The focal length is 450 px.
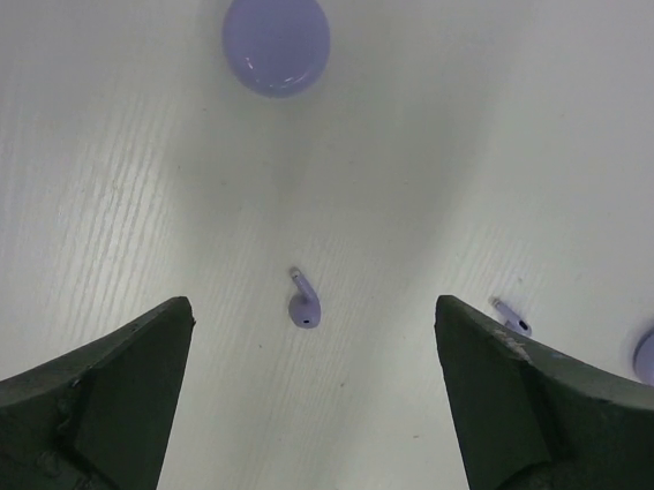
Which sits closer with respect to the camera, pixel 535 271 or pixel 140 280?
pixel 140 280

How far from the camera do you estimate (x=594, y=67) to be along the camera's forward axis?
0.844 feet

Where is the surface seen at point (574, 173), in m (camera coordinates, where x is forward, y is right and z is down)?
(0.272, 0.149, -0.043)

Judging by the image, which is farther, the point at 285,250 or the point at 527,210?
the point at 527,210

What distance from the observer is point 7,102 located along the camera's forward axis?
0.195 meters

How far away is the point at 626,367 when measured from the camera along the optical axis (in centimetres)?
32.2

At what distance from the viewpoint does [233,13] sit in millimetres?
193

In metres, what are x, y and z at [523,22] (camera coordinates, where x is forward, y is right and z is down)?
(0.241, 0.105, -0.119)

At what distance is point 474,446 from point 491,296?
0.179 m

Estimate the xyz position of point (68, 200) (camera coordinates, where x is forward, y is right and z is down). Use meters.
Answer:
(0.211, -0.123, -0.021)

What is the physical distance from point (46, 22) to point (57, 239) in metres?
0.097

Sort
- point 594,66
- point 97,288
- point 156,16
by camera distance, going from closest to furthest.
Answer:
point 156,16, point 97,288, point 594,66

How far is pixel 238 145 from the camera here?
0.730 ft

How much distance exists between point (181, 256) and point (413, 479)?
0.217 meters

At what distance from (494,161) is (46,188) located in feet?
0.765

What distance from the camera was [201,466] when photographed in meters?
0.265

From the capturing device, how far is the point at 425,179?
9.85 inches

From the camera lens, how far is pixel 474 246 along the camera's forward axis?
26.8 cm

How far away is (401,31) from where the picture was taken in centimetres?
22.7

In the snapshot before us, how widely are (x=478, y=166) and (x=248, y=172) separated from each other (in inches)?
5.05

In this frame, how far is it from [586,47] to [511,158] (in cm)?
7.3

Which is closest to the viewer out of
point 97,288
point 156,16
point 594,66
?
point 156,16

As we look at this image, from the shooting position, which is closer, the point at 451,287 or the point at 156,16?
the point at 156,16
